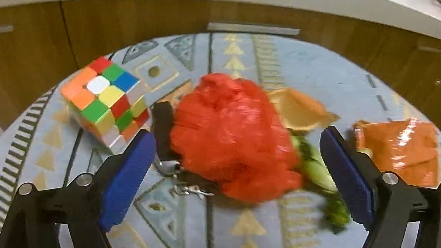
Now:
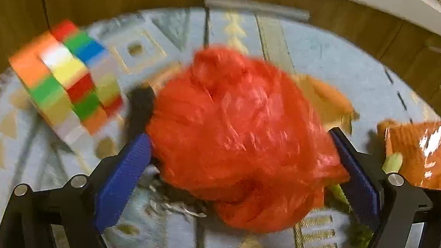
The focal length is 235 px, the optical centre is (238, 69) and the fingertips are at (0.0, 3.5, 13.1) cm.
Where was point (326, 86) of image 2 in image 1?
[303, 95]
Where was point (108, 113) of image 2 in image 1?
[139, 124]
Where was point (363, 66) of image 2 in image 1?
[347, 74]
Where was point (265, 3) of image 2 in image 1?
[260, 23]
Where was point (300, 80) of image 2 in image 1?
[281, 92]
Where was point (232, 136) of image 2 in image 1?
[227, 135]
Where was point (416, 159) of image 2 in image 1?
[384, 153]
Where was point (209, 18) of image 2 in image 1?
[212, 41]
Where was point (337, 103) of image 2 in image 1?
[313, 109]
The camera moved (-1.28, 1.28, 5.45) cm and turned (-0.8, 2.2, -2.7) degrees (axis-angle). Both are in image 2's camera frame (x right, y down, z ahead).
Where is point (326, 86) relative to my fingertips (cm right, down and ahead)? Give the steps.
In image 1: (303, 95)
Lens distortion: small
Without the rotation = (303, 95) rotated by (0.8, -2.2, 2.7) degrees = (292, 94)
Shift in x = 292 - 326 = -34 px
Pixels from centre = 292 - 238 = 54 px
Depth = (focal length * move right - pixels from centre * move ahead) / shift = (235 * (-1.28) - 54 * 5.45) / (-34) = (-300.8 - 294.3) / (-34) = -595.1 / (-34) = 17.5 cm
Right of the camera: about 7.0 cm
Down from the camera: about 1.3 cm
Offset = (right, down, depth) - fingertips = (7.0, 1.3, 17.5) - (0.0, 3.5, 13.1) = (7.0, -2.2, 4.4) cm
Would the fingertips close on that exact spot? no
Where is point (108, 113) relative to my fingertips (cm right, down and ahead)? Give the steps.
In image 1: (139, 124)
Lens distortion: too large to triangulate
Estimated depth: about 14.4 cm
Right of the camera: about -9.1 cm
Down from the camera: about 3.1 cm
Offset = (right, down, depth) - fingertips = (-9.1, 3.1, 14.4) - (0.0, 3.5, 13.1) = (-9.1, -0.4, 1.3) cm
Would the fingertips close on that exact spot? no
